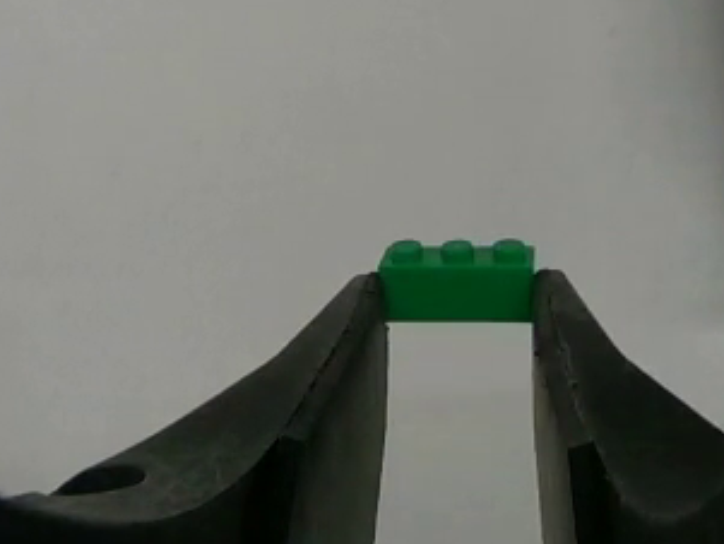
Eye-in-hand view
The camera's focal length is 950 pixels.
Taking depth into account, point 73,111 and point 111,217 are 0.057 m apart.
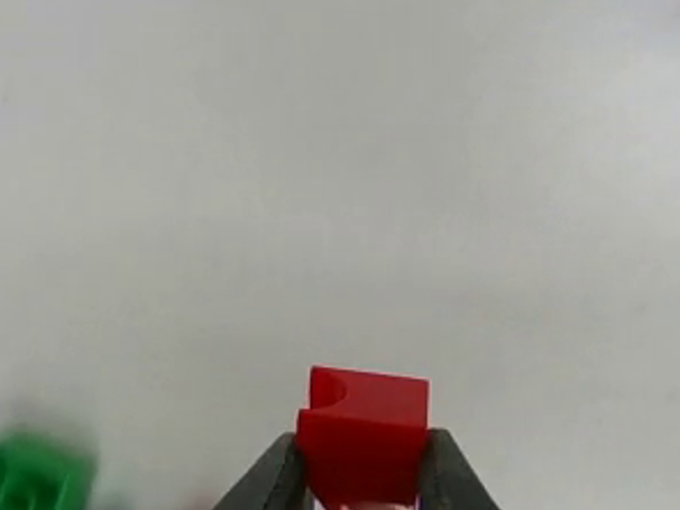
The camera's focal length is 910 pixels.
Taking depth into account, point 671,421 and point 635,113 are 0.095 m apart.
